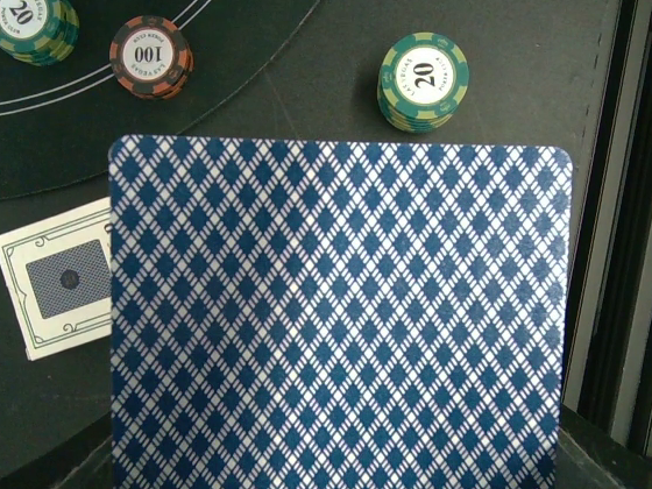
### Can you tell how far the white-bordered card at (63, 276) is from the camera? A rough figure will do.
approximately 23 cm

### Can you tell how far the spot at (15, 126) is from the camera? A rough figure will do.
approximately 25 cm

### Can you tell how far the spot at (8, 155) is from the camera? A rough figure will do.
approximately 25 cm

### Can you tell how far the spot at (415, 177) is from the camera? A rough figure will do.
approximately 6 cm

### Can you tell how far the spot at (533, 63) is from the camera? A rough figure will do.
approximately 23 cm

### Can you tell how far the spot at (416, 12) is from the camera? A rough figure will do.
approximately 23 cm

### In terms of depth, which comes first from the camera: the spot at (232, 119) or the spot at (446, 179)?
the spot at (446, 179)

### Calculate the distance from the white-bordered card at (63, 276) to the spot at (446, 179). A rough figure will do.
approximately 22 cm

